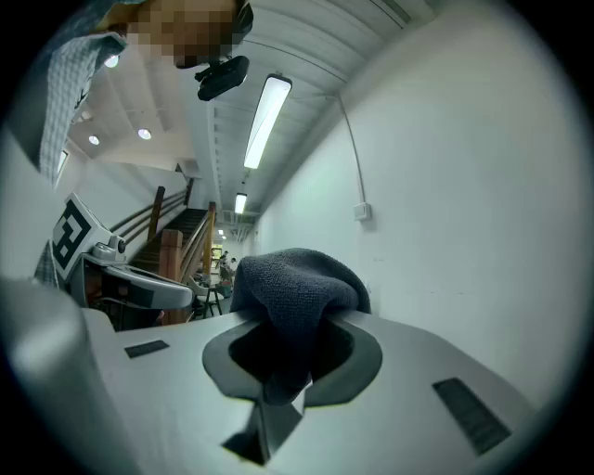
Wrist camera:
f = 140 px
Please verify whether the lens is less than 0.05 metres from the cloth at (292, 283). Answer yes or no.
No
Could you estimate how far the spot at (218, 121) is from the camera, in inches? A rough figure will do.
I'd estimate 50 inches.
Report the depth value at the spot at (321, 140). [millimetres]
The camera is 1207 millimetres from the spot at (321, 140).
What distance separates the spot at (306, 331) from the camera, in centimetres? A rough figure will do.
It's roughly 8 centimetres from the lens.
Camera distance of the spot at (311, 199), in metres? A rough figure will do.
It's roughly 1.33 metres from the lens.
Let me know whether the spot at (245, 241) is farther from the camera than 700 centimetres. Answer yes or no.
No
